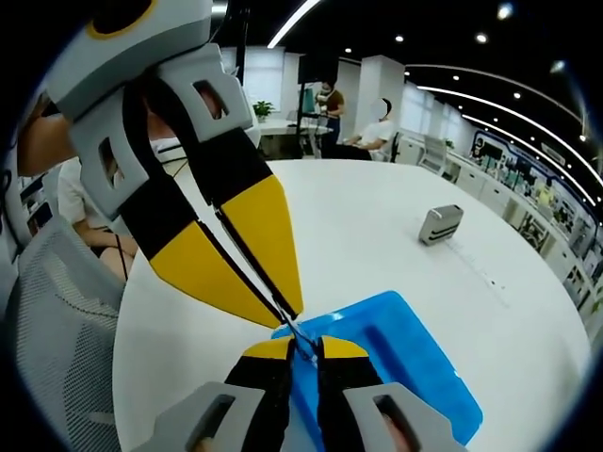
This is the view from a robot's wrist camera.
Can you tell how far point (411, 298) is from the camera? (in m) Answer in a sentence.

The camera is separated from point (411, 298) by 0.233 m.

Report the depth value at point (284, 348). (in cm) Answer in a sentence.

In camera coordinates, point (284, 348) has a depth of 8.5 cm.

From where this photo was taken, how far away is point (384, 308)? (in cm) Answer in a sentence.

The camera sees point (384, 308) at a depth of 17.3 cm.

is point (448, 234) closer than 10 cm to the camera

nope

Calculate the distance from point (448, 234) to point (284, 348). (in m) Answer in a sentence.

The real-world distance between point (448, 234) and point (284, 348) is approximately 0.411 m.

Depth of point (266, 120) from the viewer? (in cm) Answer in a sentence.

The distance between the lens and point (266, 120) is 284.7 cm.

